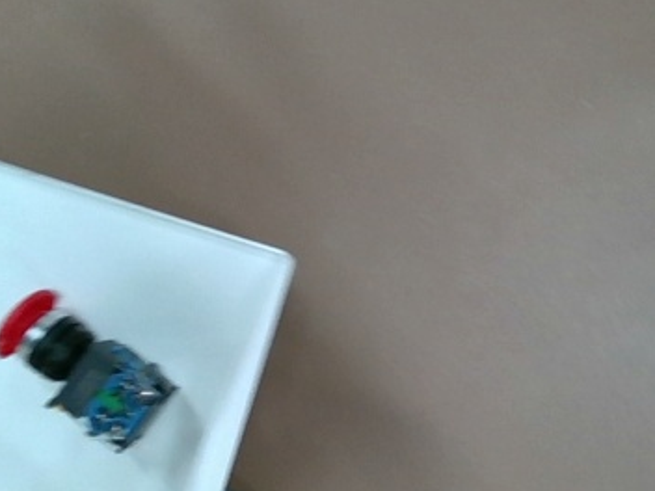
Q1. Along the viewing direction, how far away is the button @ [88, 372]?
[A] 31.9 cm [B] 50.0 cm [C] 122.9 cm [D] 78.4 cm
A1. [A]

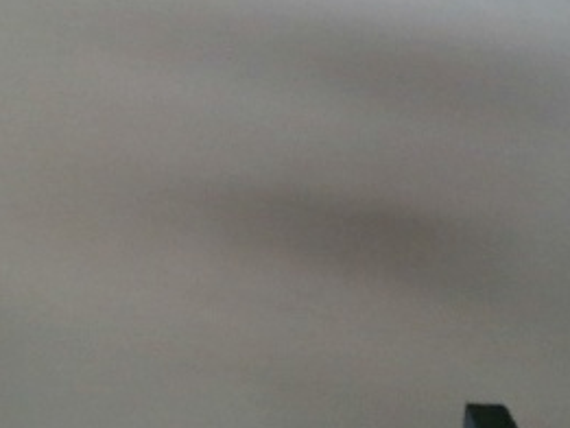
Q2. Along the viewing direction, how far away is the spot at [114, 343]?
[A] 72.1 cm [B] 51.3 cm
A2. [B]

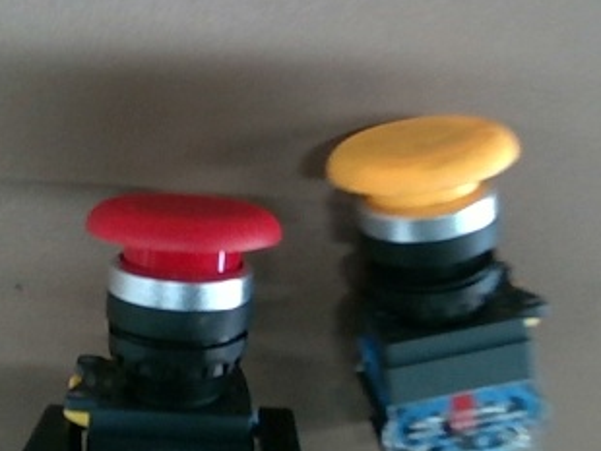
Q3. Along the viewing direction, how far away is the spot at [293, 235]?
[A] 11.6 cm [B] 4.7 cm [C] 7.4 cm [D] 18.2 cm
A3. [D]

